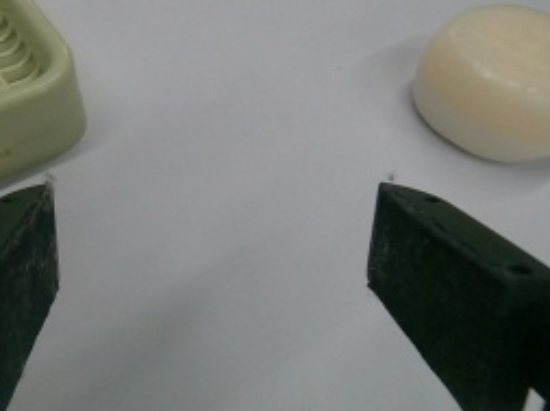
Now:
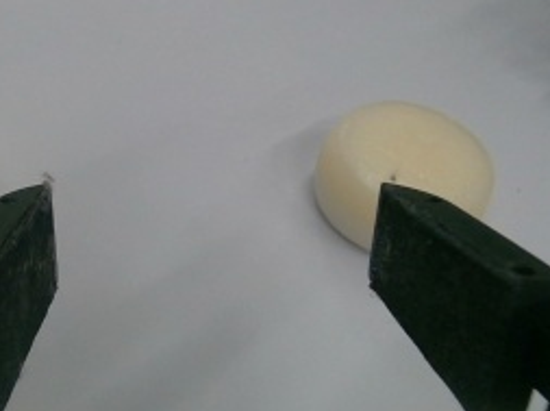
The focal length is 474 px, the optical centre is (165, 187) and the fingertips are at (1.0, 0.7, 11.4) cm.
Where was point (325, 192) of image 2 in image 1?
[426, 97]
